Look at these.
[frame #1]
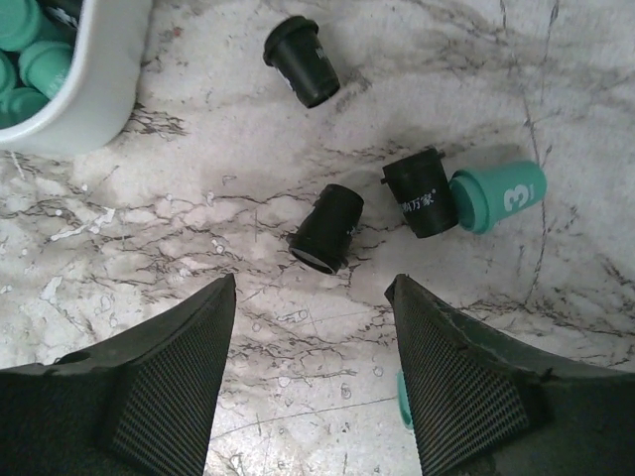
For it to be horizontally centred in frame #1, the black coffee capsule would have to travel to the left.
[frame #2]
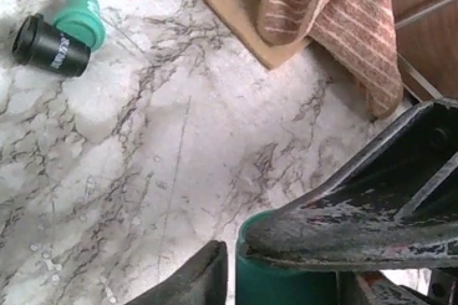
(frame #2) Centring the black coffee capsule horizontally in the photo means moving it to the right.
